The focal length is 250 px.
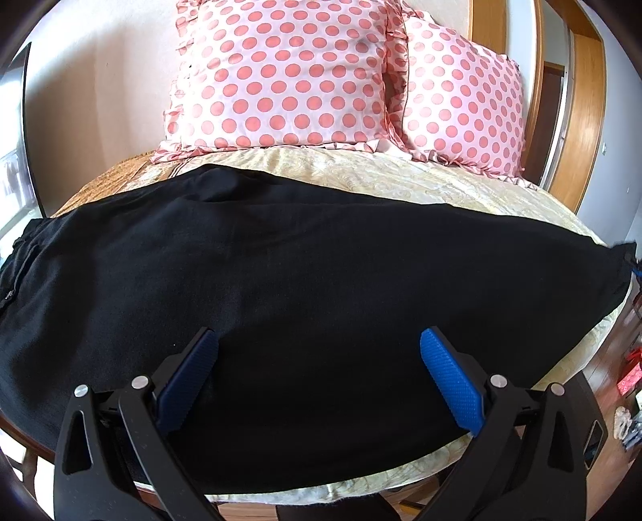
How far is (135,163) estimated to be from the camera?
0.368 meters

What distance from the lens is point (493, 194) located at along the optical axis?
0.356 metres

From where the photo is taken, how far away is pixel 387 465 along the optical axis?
7.5cm

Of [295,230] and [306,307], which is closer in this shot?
[306,307]

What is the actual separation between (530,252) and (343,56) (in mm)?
451

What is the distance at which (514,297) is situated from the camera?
14.3cm

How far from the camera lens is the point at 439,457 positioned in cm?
7.5

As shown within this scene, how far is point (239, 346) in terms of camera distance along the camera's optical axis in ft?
0.360

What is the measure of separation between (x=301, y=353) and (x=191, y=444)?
0.068 metres

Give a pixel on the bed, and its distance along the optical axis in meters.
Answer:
[421, 176], 0.358 meters

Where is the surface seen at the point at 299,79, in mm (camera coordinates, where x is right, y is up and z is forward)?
(-38, 330, 356)

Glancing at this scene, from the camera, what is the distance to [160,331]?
0.106 meters

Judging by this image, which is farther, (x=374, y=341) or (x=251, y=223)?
(x=251, y=223)

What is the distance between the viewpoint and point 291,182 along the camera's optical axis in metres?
0.235

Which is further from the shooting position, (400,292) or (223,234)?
(223,234)

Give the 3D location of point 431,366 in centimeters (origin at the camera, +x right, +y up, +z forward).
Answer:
(5.1, -4.8, 9.9)

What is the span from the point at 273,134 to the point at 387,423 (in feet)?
1.462

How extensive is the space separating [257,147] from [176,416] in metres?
0.449
